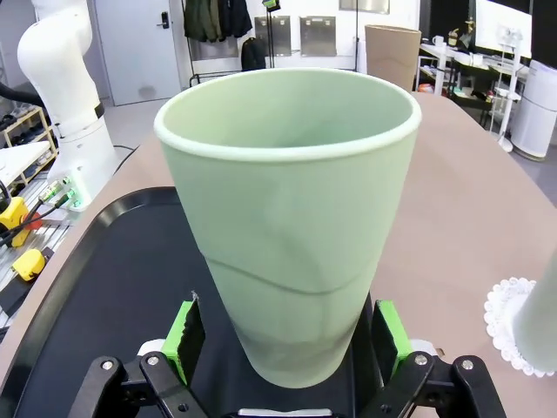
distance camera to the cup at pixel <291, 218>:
3 inches
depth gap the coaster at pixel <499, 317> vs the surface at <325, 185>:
5 inches
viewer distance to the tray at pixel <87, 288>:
9 inches
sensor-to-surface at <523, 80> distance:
82 inches
